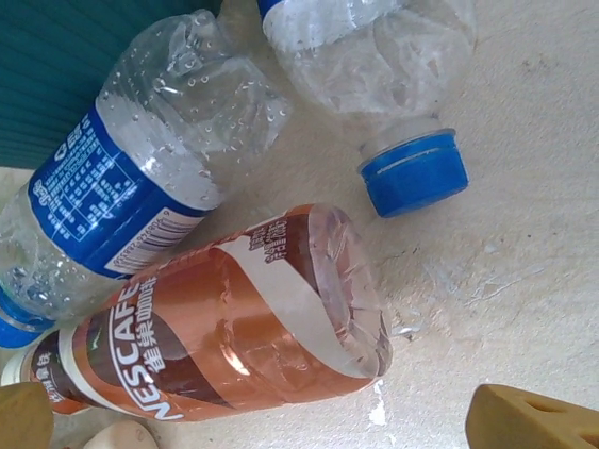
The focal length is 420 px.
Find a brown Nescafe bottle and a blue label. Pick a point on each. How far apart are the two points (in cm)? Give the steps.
Brown Nescafe bottle: pixel (264, 318), depth ≈ 10.7 cm
Blue label: pixel (101, 210), depth ≈ 13.5 cm
Difference in the image plane ≈ 6.0 cm
Depth difference = 13.5 - 10.7 = 2.8 cm
Straight-line distance = √(difference in the image plane² + depth difference²) = √(6.0² + 2.8²) = 6.6 cm
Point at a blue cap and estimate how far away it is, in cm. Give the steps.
Position in the image: (422, 170)
Edges: (368, 191), (460, 158)
Apparent span = √((460 - 368)² + (191 - 158)²) = 98 px
True span ≈ 2.9 cm
Depth = focal length · true span / apparent span = 420 · 2.9 / 98 = 12.4 cm
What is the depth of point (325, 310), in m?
0.102
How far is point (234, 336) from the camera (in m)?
0.111
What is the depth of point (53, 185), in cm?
13.9
